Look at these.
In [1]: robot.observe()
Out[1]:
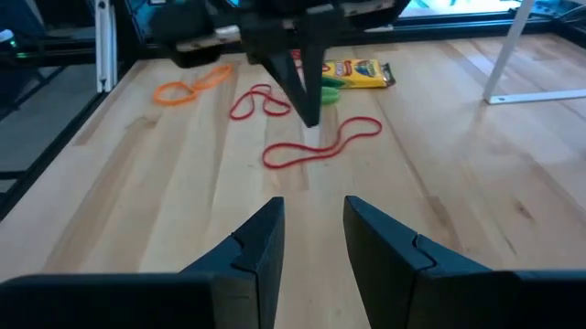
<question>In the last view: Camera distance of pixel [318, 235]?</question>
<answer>23.5 centimeters.</answer>
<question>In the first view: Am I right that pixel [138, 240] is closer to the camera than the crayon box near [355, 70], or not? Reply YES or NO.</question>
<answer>YES.</answer>
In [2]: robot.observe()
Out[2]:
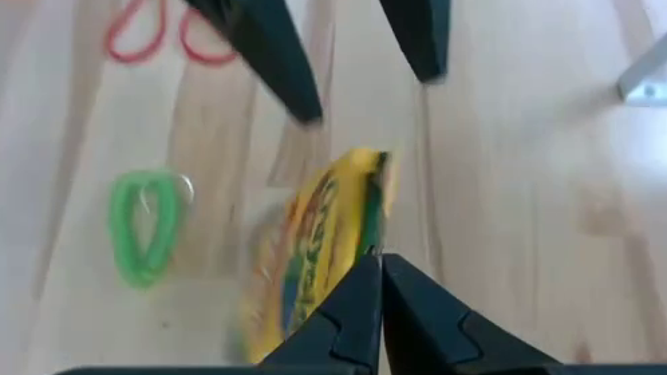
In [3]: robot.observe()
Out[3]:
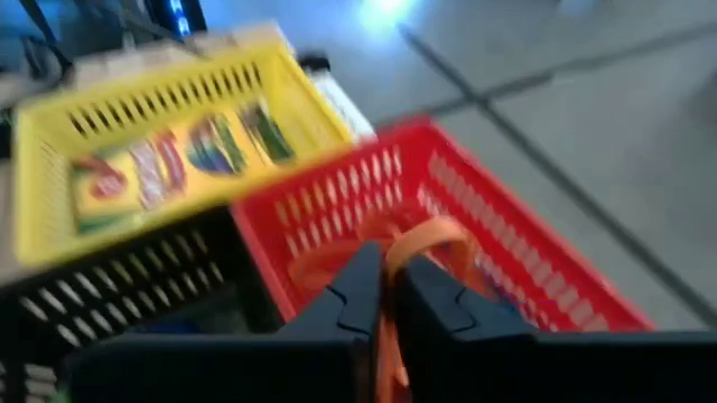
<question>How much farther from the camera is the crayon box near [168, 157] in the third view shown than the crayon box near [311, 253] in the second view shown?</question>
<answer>8.1 centimeters.</answer>
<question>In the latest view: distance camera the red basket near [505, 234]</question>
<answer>17.3 centimeters.</answer>
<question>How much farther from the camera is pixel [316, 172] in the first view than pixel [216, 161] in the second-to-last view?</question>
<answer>5.3 centimeters.</answer>
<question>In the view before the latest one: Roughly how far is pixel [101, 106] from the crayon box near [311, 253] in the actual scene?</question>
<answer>17.3 centimeters.</answer>
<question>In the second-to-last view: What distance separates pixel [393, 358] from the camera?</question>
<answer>9.1 centimeters.</answer>
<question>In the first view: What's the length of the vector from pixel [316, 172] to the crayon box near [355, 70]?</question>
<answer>19.9 centimeters.</answer>
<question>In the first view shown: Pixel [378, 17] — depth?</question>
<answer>24.4 centimeters.</answer>
